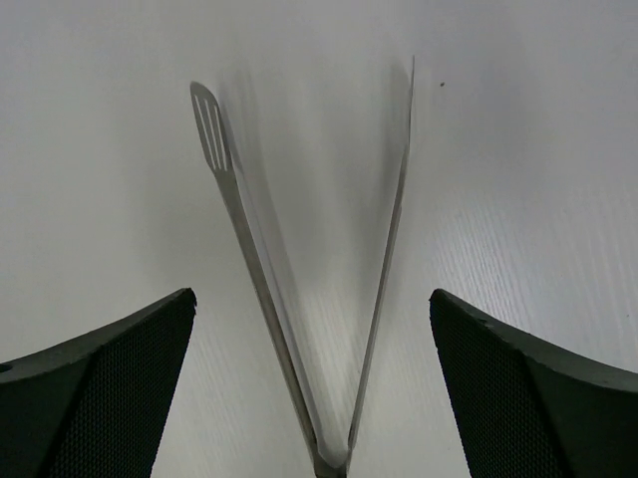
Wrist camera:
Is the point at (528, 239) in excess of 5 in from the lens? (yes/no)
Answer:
yes
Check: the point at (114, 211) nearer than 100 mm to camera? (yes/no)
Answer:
no
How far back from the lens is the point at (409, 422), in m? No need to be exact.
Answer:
Roughly 0.26 m.
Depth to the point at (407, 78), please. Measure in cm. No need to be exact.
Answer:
Roughly 24 cm.
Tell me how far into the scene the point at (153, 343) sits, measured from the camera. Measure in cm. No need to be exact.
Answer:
Somewhere near 11 cm.
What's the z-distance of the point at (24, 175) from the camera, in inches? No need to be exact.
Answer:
11 in, roughly.
